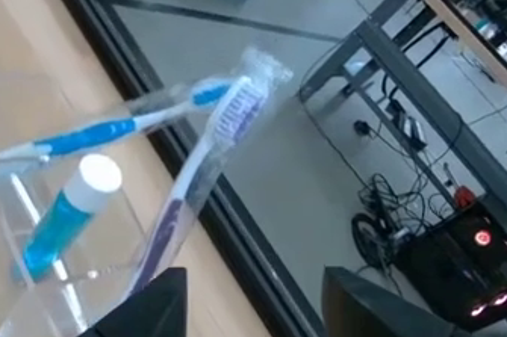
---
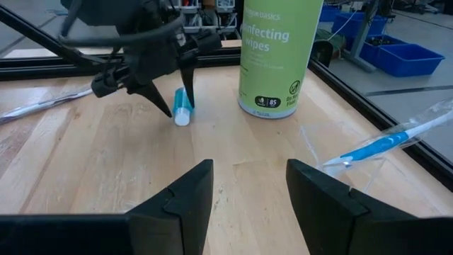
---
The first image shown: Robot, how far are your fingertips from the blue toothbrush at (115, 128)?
17.5 cm
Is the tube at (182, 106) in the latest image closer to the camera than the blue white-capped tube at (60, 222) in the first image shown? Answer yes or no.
no
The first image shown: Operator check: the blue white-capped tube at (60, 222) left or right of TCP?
left
